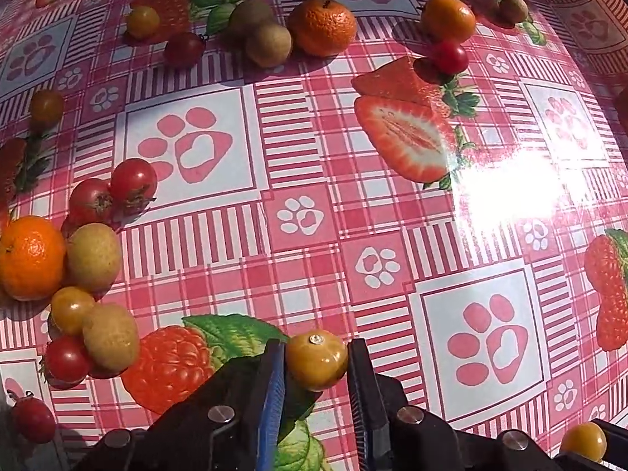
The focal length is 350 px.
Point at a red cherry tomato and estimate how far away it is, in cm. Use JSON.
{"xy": [132, 185], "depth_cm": 13.0}
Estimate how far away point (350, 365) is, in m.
0.111
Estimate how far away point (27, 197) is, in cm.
14.1
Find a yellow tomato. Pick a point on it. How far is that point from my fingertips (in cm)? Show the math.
Where the fingertips would meet: at (315, 349), depth ~ 13.1 cm
Yellow tomato: at (315, 354), depth ~ 11.7 cm
Ahead = object depth - fingertip depth = 11.7 - 13.1 = -1.4 cm
Right of the fingertips ~ 0.0 cm
Down from the fingertips ~ -0.2 cm
Total distance = sqrt(ahead**2 + right**2 + down**2) = sqrt((-1.4)**2 + 0.0**2 + (-0.2)**2) = 1.4 cm
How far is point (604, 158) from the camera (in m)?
0.188
